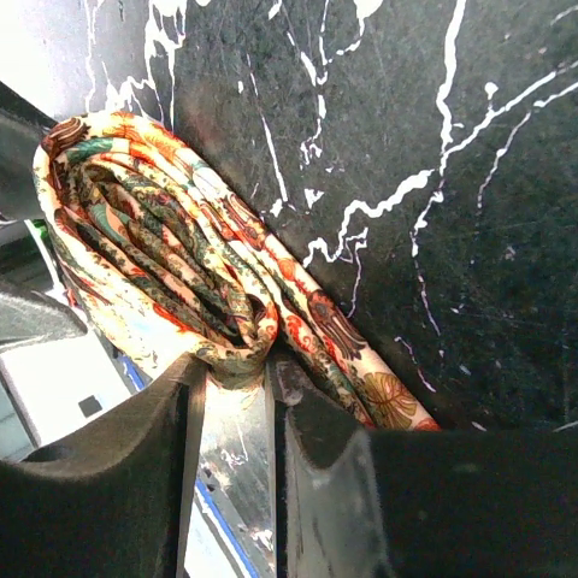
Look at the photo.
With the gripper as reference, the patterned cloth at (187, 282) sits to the left.
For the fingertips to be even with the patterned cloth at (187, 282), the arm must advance 0.6 inches.
